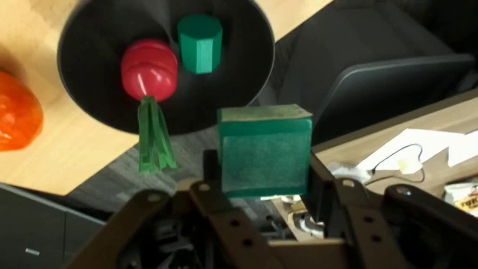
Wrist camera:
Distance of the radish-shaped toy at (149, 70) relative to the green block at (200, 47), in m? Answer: 0.049 m
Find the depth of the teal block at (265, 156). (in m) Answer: 0.149 m
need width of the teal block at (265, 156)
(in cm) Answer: 4.4 cm
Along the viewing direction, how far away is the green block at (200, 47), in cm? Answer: 27.5 cm
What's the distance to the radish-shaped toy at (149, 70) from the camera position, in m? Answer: 0.274 m
